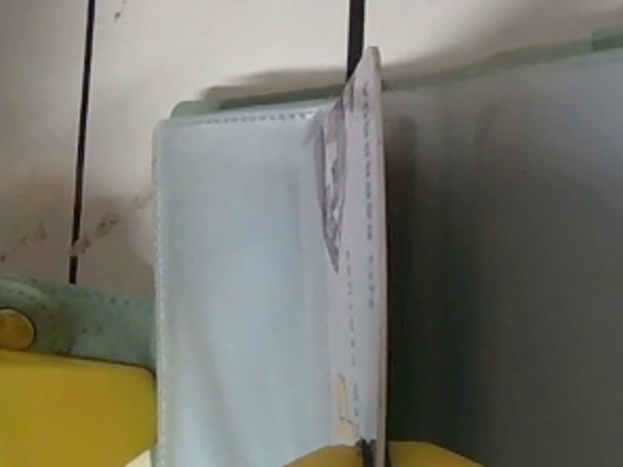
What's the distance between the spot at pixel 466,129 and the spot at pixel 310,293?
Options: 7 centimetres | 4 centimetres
4 centimetres
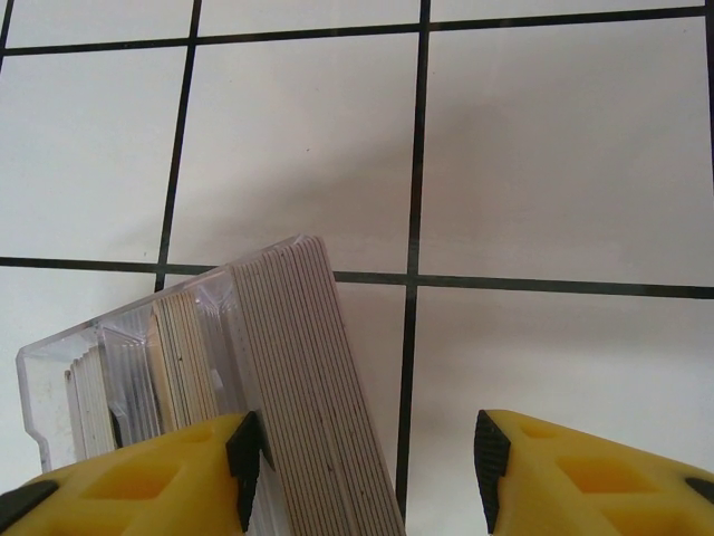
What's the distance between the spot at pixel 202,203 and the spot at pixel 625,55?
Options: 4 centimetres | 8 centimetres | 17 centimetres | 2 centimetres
17 centimetres
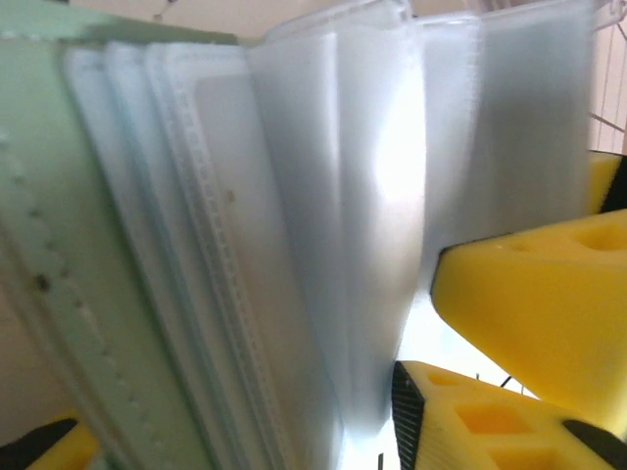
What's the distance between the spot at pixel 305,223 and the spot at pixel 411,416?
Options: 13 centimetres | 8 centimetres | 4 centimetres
4 centimetres
